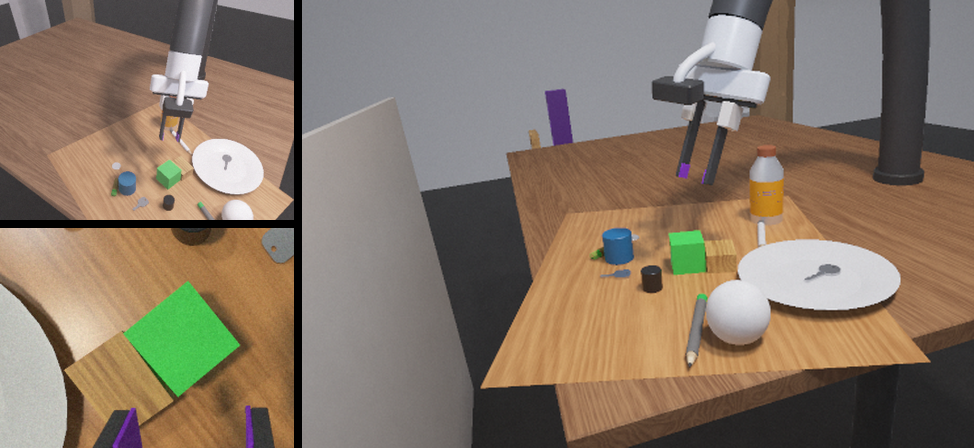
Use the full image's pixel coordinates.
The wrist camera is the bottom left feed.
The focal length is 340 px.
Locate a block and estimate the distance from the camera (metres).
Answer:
(120,380), 0.208 metres

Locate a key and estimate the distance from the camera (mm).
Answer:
(285,238), 221 mm

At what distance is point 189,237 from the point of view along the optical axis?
0.699ft

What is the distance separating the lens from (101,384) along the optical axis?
209 millimetres

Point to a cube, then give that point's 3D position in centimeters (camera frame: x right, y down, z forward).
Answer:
(181, 339), at (1.9, 0.1, 18.6)

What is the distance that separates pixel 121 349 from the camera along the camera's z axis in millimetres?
208

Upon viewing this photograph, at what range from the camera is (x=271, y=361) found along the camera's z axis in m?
0.223

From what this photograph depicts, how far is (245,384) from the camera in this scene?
0.225 metres
